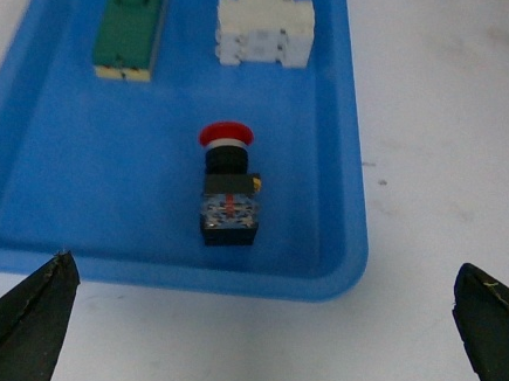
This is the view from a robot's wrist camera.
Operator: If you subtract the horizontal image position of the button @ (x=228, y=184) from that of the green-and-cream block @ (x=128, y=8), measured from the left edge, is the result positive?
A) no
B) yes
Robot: A
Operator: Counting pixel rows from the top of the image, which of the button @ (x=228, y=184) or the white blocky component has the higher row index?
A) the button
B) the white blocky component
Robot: A
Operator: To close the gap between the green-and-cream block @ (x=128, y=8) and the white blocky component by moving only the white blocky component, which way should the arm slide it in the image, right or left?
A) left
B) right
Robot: A
